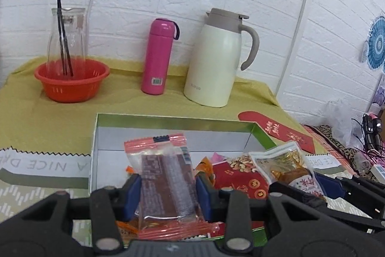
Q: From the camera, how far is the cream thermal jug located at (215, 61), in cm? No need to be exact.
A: roughly 54 cm
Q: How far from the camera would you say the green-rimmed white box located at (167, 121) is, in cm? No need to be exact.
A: roughly 35 cm
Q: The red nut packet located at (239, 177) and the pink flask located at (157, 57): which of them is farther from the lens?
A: the pink flask
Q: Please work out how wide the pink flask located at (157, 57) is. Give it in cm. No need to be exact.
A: roughly 6 cm
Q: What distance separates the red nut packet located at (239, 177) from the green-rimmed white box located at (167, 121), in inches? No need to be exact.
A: roughly 5 in
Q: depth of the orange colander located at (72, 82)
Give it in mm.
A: roughly 411 mm
